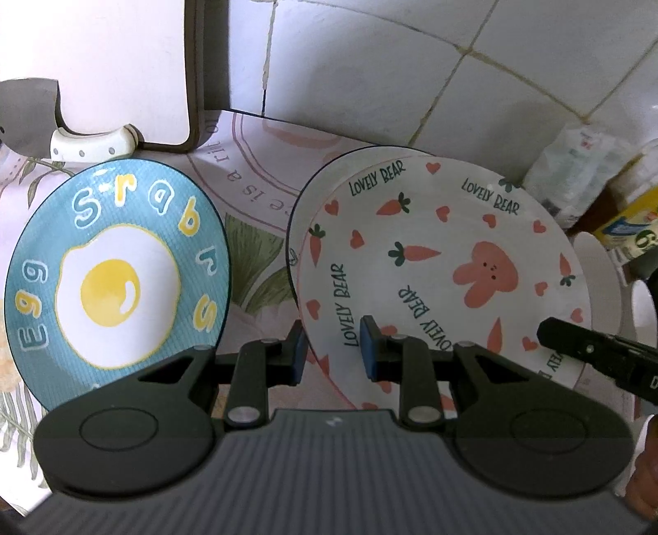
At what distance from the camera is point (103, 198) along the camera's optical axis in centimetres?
18.8

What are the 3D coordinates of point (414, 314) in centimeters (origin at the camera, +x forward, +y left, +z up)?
(16.7, -4.5, -3.2)

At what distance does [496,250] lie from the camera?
0.194m

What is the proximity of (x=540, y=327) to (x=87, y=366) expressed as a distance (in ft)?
0.974

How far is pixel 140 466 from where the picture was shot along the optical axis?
3.8 centimetres

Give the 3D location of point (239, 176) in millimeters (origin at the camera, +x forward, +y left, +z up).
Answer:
(233, 76, 65)

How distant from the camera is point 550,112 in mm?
212

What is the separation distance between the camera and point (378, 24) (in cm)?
17.9

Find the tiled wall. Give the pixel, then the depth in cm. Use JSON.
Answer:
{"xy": [370, 62], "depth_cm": 21.2}

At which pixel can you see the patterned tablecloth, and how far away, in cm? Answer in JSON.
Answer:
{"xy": [255, 255], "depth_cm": 21.2}

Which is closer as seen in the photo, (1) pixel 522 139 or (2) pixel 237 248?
(2) pixel 237 248

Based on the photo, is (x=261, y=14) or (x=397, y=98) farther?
(x=397, y=98)

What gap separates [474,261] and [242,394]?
0.171 metres

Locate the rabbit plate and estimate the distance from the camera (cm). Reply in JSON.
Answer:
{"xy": [444, 264], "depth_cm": 18.8}

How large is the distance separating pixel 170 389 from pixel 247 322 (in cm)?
13.0

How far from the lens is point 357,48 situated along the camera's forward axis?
0.201m

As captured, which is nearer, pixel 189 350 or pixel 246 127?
pixel 189 350

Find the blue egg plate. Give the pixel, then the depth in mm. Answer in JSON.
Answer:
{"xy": [119, 268], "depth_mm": 183}

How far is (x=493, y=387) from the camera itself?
0.064 m

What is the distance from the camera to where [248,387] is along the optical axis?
0.234 ft

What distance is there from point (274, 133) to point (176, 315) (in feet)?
0.575
